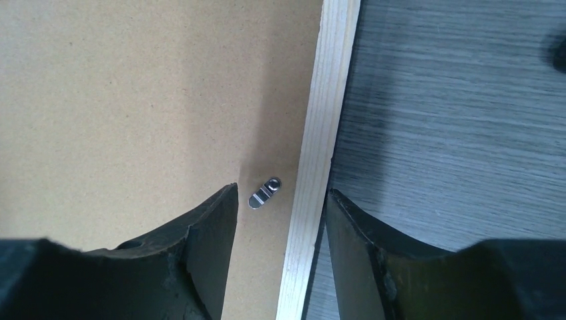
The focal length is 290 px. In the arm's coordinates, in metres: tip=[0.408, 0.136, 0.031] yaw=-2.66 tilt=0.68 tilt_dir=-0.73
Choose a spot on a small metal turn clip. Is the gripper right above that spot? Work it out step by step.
Small metal turn clip: at (265, 193)
Where the gripper would land: (283, 187)
Gap right in the picture ≈ -0.009 m
Gap up in the picture ≈ -0.003 m
Picture right, in the arm's axes = (cos(yaw), sin(yaw)) = (cos(-2.66), sin(-2.66)) = (-0.886, -0.463)
Picture up, in the arm's axes = (-sin(yaw), cos(yaw)) = (0.463, -0.886)
Move = gap right * picture right + gap up * picture up = -0.009 * (-0.886, -0.463) + (-0.003) * (0.463, -0.886) = (0.007, 0.007) m
New position = tip + move = (0.408, 0.136) + (0.007, 0.007) = (0.415, 0.143) m
Length of the move = sqrt(0.007^2 + 0.007^2) = 0.010 m
Lined up (within 0.02 m)? 0.010 < 0.02, so yes
